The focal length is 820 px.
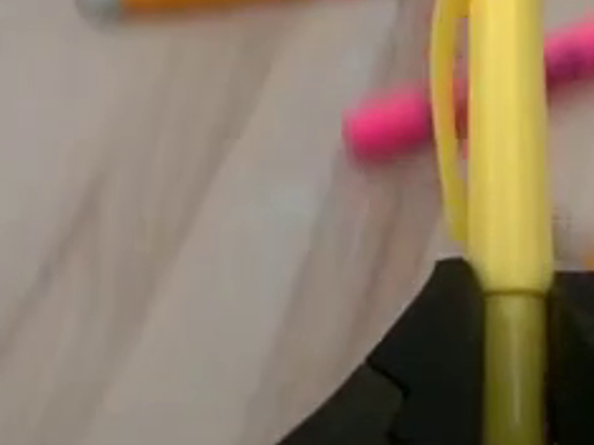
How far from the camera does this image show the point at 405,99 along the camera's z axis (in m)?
0.16

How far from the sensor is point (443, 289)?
0.310ft

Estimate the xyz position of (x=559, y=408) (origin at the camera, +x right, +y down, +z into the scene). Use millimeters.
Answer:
(28, 20, 86)

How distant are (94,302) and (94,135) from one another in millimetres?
39

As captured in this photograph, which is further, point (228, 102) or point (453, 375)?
point (228, 102)

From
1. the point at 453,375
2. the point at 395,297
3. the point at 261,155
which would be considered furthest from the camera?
the point at 261,155

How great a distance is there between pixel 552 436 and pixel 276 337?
0.07m

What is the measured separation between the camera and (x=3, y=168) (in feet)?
0.61

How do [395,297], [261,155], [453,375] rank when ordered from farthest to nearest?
[261,155], [395,297], [453,375]

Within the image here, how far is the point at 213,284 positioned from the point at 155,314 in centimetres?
1.2

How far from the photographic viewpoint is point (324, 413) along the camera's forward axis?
69mm

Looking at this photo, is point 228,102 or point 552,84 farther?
point 228,102

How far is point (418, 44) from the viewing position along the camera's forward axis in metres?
0.17

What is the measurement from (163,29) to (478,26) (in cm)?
10.5

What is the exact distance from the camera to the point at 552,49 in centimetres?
15.3

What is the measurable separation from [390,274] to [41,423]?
0.217ft

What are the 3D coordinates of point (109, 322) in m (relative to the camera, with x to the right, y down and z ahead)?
(-0.034, 0.018, 0.161)

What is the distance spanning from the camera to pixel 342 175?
161 mm

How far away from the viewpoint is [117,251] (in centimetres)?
16.7

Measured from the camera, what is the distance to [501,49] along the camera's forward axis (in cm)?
10.2

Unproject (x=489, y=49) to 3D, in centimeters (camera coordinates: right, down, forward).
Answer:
(2.5, -2.2, 10.3)

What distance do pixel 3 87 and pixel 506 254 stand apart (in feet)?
0.47

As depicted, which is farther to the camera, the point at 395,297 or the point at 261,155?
the point at 261,155
